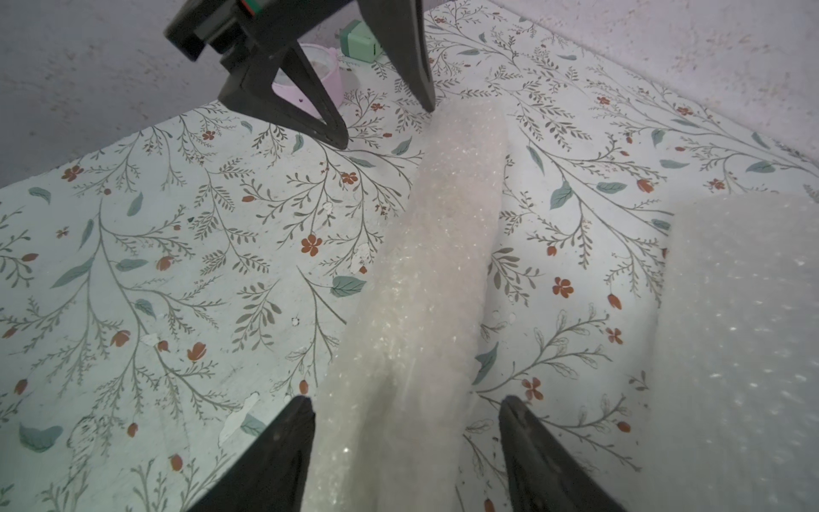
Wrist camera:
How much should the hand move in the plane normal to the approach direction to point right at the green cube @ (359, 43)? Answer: Shift 6.2 cm to the left and 14.5 cm up.
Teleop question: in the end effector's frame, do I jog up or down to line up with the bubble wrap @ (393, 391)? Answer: Shift down.
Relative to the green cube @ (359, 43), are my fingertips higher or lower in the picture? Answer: In the picture, the fingertips appear lower than the green cube @ (359, 43).
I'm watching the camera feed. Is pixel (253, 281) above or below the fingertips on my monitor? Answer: Pixel (253, 281) appears above the fingertips in the photo.
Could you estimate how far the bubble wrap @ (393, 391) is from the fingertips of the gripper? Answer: I'd put it at 4.3 cm.
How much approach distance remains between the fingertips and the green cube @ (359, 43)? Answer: 37.0 cm or so.
